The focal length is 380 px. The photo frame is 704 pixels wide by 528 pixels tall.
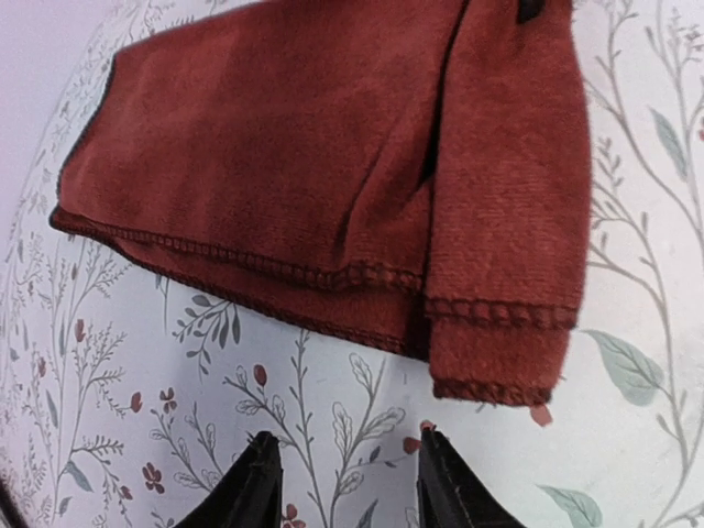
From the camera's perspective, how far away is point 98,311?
184mm

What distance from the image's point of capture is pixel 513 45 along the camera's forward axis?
0.096 metres

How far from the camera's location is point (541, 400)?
3.00 inches

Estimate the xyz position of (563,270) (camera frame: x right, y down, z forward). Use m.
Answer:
(0.049, 0.003, 0.076)

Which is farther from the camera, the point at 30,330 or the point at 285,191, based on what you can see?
the point at 30,330

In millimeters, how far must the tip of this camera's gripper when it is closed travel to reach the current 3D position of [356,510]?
37

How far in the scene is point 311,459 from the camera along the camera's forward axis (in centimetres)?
11.8

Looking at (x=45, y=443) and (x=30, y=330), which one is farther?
(x=30, y=330)

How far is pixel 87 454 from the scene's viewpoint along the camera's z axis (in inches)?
6.67

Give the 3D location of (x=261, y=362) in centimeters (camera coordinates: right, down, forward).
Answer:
(-3.3, 3.9, 13.4)

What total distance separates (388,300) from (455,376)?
0.108ft

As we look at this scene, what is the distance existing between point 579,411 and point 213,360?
0.133 meters

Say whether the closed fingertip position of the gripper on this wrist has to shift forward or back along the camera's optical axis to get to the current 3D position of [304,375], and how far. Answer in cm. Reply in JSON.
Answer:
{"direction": "forward", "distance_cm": 3.2}

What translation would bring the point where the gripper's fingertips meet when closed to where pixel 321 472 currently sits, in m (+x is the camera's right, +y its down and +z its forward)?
(-0.010, 0.022, 0.022)

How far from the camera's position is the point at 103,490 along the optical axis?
15.9 cm

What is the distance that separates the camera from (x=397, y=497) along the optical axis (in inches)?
4.10

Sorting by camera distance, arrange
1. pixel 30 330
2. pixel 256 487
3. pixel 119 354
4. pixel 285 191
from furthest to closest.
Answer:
pixel 30 330, pixel 119 354, pixel 285 191, pixel 256 487

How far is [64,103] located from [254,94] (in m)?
0.310

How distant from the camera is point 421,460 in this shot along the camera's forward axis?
0.304 ft

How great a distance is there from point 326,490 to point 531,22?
0.574 ft

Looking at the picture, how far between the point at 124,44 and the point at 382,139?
0.297 metres

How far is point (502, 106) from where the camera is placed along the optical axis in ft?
0.292

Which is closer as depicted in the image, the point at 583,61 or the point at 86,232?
the point at 583,61

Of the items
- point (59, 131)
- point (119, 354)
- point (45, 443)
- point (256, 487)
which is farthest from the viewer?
point (59, 131)

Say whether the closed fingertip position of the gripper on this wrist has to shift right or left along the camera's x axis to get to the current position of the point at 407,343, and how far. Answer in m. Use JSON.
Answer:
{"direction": "right", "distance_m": 0.017}

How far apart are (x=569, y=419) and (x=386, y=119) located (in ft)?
0.365

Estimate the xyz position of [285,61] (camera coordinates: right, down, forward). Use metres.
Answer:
(-0.027, -0.085, 0.146)
